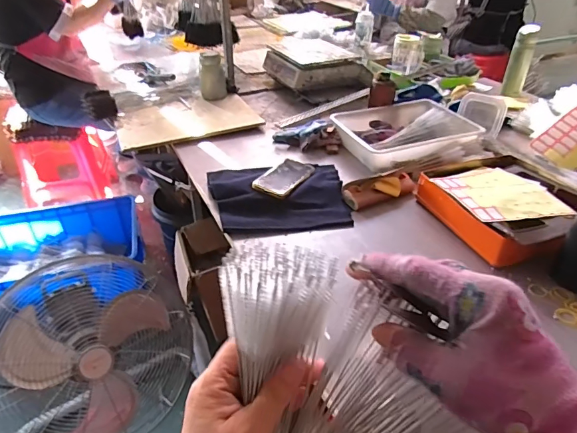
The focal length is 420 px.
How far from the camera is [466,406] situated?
0.212 meters

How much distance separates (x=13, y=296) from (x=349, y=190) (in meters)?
0.811

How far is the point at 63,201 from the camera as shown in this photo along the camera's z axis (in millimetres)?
1839

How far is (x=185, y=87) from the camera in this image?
1.308 meters

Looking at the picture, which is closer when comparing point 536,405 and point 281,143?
point 536,405

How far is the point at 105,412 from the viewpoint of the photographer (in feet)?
3.329

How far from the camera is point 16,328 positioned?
93.9cm

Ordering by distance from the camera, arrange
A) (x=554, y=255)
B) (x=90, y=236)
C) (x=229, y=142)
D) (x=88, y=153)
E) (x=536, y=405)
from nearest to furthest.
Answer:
1. (x=536, y=405)
2. (x=554, y=255)
3. (x=229, y=142)
4. (x=90, y=236)
5. (x=88, y=153)

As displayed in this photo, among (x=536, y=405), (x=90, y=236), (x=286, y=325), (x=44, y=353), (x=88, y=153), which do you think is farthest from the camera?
(x=88, y=153)

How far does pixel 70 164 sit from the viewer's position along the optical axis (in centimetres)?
208.5

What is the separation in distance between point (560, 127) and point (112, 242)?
1475mm

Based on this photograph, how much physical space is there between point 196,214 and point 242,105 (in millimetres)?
369

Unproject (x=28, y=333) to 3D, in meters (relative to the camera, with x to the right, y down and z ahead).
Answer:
(-0.581, 0.261, 0.939)

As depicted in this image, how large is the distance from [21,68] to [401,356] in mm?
1698

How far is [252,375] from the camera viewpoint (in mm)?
282

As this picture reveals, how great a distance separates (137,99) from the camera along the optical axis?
1.255 meters

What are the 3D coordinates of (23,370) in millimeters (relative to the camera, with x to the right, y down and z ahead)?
(-581, 338, 921)

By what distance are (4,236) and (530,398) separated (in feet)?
5.645

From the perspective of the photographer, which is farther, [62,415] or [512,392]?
[62,415]

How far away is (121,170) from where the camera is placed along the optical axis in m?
2.068

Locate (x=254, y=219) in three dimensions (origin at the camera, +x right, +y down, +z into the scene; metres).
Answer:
(-0.068, 0.006, 0.830)

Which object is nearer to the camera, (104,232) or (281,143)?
(281,143)

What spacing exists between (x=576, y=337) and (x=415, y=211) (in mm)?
347
